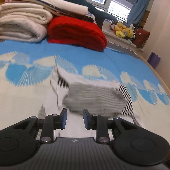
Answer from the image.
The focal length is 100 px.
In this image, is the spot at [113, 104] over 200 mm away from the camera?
Yep
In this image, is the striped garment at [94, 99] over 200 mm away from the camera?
Yep
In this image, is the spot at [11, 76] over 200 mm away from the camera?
Yep
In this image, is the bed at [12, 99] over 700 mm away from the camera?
Nope
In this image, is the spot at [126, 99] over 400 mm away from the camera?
Yep
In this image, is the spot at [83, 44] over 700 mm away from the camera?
Yep
